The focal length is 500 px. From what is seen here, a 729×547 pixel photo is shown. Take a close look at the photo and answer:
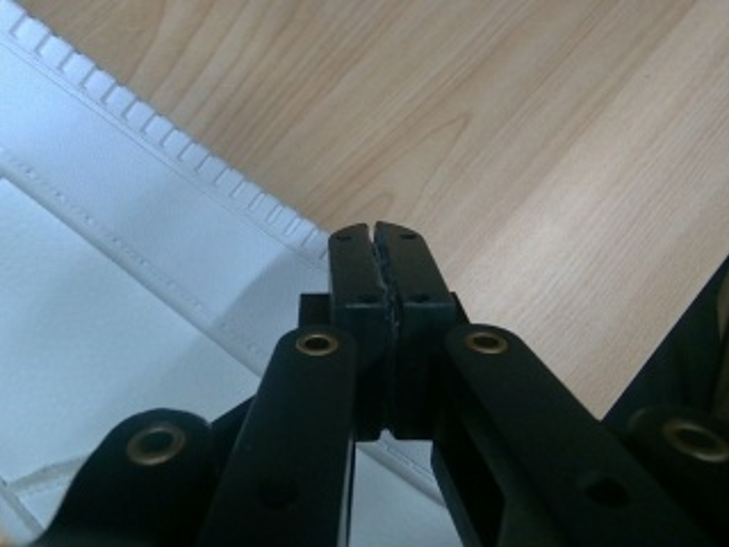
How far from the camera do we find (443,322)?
0.286ft

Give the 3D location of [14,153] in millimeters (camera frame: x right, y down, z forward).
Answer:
(-124, -42, 167)

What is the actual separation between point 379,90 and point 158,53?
0.091 m

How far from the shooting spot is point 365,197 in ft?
0.662

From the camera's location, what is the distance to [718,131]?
231mm

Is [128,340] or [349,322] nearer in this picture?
[349,322]

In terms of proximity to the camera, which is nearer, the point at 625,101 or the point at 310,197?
the point at 310,197

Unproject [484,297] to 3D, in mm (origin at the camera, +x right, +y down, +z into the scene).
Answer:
(49, 10, 206)

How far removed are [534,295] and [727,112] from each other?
0.127m

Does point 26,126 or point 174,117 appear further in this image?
point 174,117

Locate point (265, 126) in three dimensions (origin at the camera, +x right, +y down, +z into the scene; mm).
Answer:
(-40, -60, 199)

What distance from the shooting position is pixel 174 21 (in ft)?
0.647

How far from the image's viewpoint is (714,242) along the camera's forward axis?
225mm

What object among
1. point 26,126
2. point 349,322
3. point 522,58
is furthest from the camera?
point 522,58

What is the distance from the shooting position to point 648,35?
0.230 m

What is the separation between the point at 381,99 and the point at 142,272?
0.386ft

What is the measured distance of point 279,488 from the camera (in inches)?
2.05

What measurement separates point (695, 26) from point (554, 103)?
82mm

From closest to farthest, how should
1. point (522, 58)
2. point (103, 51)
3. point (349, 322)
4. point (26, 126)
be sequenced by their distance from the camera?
point (349, 322) < point (26, 126) < point (103, 51) < point (522, 58)

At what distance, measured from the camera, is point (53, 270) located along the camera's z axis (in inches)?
6.73

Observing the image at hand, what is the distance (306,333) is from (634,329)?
0.184m

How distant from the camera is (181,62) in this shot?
0.196m

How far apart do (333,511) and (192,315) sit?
0.461 ft
